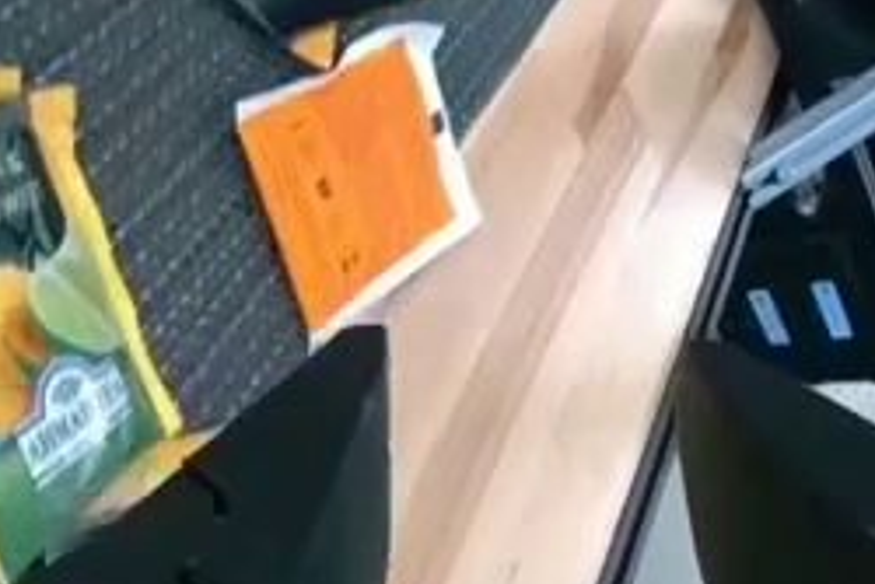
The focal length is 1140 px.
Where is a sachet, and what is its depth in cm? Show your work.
Position in the image: (351, 183)
Opposite edges: (334, 67), (408, 279)
Size in the image = √((408 − 334)² + (279 − 67)²) = 225 px
Physical size ≈ 6.1 cm
Depth = focal length × physical size ÷ size in the image = 1140 × 6.1 ÷ 225 = 30.9 cm
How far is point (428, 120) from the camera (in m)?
0.323
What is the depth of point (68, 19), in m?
0.235
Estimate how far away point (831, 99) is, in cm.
55.3
